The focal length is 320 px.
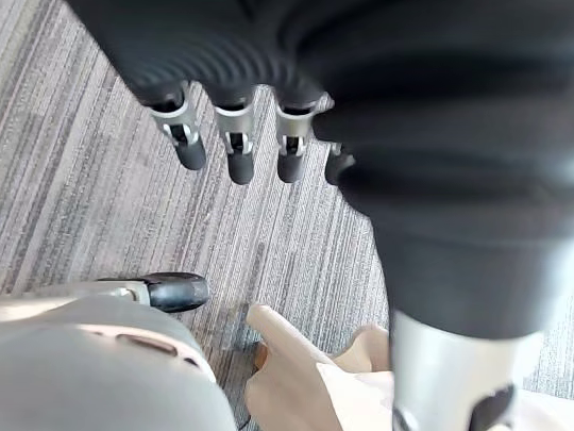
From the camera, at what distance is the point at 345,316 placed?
63.6 cm

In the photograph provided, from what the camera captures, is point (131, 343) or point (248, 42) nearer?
point (248, 42)

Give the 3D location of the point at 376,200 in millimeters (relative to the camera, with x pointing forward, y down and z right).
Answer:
(64, -3, 18)

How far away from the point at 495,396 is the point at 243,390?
0.545 meters

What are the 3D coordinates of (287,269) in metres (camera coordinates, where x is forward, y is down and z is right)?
(0.614, 0.104, 0.001)

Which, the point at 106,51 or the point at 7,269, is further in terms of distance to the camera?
the point at 7,269

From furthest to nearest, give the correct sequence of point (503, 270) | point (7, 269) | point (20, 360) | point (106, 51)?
point (7, 269) → point (20, 360) → point (106, 51) → point (503, 270)

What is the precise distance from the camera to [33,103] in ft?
1.604

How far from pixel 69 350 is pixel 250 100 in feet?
0.426

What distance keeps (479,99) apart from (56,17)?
68.3cm

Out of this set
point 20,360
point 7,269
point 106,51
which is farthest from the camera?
point 7,269

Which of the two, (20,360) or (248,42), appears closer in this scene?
(248,42)

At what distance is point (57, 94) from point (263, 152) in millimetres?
342

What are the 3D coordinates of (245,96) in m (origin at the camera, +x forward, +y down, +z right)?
(0.123, -0.045, -0.016)

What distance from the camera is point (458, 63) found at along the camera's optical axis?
0.152 ft

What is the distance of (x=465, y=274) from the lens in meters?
0.061

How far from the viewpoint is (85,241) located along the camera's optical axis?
1.619 ft

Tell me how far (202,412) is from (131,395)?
0.031 metres

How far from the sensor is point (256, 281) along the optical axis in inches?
23.18

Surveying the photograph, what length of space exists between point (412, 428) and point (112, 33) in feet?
0.420

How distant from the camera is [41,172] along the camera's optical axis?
0.483 metres

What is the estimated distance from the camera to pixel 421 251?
6.4 cm

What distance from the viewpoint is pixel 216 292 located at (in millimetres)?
562
